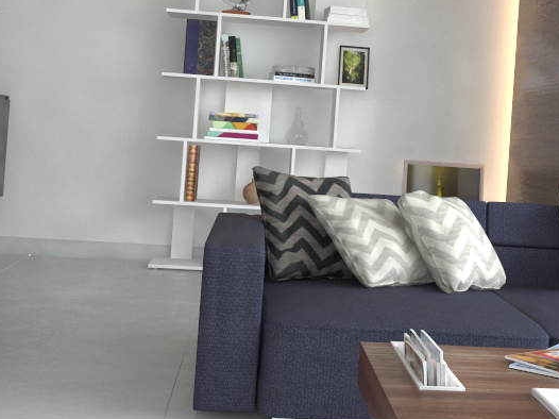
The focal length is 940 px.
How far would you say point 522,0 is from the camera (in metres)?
5.41

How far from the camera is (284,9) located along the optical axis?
17.3ft

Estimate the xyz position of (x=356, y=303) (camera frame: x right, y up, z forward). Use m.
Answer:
(0.23, -0.28, 2.85)

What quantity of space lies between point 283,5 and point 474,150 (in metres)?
1.47

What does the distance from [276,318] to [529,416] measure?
43.1 inches

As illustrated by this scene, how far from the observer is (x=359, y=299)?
9.54ft

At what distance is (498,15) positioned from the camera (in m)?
5.61

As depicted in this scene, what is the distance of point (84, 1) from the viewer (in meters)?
5.54

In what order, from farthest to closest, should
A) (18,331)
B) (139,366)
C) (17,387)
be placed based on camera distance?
(18,331) > (139,366) > (17,387)

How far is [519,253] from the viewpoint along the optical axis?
11.6 feet

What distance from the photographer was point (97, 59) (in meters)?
5.58

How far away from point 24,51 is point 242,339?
343 centimetres

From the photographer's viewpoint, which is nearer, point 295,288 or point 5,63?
point 295,288

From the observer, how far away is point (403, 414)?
66.9 inches

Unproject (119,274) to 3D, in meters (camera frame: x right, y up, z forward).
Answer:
(-0.84, -0.34, 5.14)

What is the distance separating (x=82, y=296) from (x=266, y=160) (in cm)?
159

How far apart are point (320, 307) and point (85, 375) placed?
2.77ft

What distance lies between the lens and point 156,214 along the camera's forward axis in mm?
5661

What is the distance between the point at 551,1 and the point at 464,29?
82 centimetres

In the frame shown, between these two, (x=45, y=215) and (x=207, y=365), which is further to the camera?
(x=45, y=215)

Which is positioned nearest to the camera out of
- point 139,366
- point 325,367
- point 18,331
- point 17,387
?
point 325,367

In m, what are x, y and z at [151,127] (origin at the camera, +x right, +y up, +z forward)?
(-0.75, 0.49, 5.62)

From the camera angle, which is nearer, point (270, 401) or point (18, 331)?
point (270, 401)
